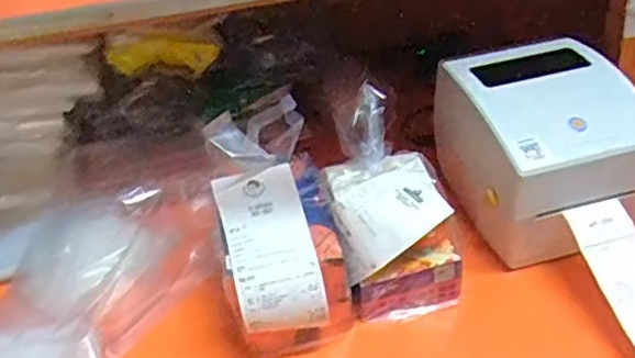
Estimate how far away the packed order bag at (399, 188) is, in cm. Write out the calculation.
Endpoints: (360, 85), (421, 315)
Physical size ≈ 26.2 cm
Size in the image = sqrt((421 - 360)^2 + (315 - 85)^2) = 238 px
Focal length ≈ 670 px
Distance from the camera = focal length * physical size / size in the image = 670 * 26.2 / 238 = 73.8 cm
